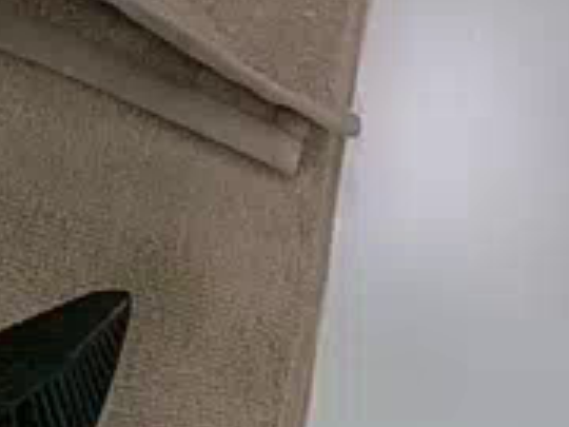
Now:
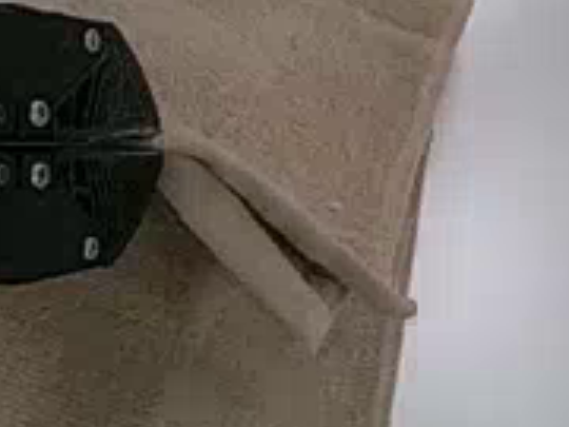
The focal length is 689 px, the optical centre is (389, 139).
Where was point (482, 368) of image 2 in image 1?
[423, 148]
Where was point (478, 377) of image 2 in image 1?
[420, 156]
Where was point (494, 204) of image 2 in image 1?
[438, 5]
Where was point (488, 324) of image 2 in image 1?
[430, 111]
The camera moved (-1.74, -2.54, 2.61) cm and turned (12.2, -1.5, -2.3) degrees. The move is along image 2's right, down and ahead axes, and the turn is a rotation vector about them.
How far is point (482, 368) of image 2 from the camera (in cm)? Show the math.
Match in image 1: (423, 148)
Lens distortion: small
Without the rotation = (423, 148) rotated by (-12.2, 1.5, 2.3) degrees = (439, 299)
Disparity in y = 299 − 368 = -69 px
Pixels from centre = 299 − 139 = 160 px
Depth = (focal length × move down − pixels from centre × move ahead) ÷ disparity = (689 × (-2.54) − 160 × 2.61) ÷ (-69) = (-1750.06 − 417.6) ÷ (-69) = -2167.66 ÷ (-69) = 31.4 cm
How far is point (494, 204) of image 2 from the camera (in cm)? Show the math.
Match in image 1: (438, 5)
Lens distortion: small
Without the rotation = (438, 5) rotated by (-12.2, 1.5, 2.3) degrees = (458, 156)
Disparity in y = 156 − 204 = -48 px
Pixels from centre = 156 − 139 = 17 px
Depth = (focal length × move down − pixels from centre × move ahead) ÷ disparity = (689 × (-2.54) − 17 × 2.61) ÷ (-48) = (-1750.06 − 44.37) ÷ (-48) = -1794.43 ÷ (-48) = 37.4 cm
